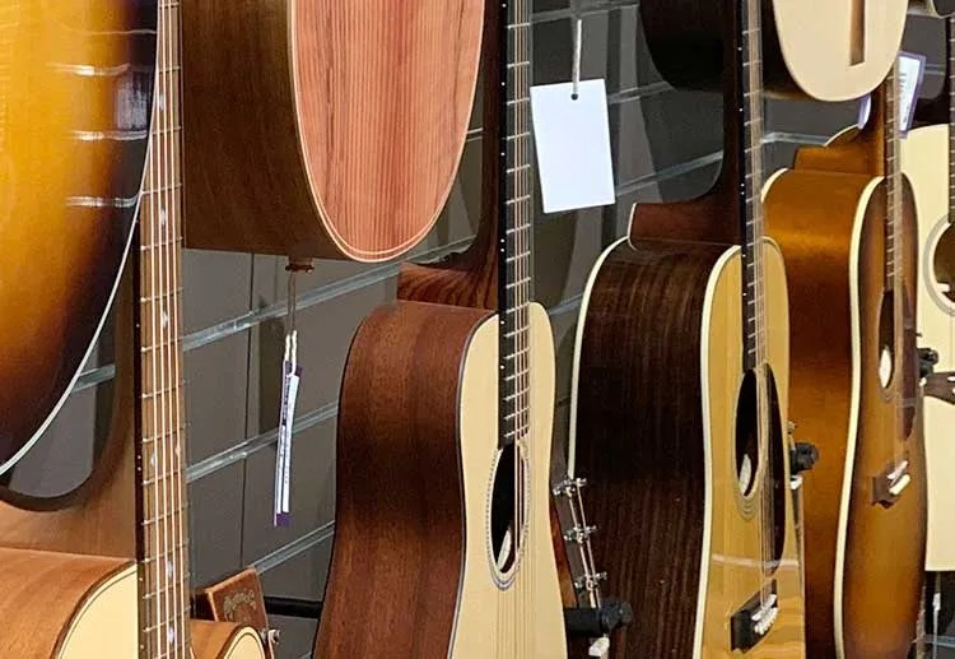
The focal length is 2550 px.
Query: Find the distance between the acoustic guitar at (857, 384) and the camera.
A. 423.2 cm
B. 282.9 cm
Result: B
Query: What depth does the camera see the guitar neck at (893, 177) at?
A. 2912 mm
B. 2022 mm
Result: A
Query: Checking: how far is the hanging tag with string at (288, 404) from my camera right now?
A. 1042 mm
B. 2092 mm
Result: B
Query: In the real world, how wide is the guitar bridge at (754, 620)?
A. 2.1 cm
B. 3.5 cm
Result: B
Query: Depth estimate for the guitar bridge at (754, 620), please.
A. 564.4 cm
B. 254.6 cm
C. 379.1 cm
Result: B
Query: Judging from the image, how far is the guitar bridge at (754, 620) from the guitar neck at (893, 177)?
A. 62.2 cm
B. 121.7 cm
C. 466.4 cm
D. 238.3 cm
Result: A
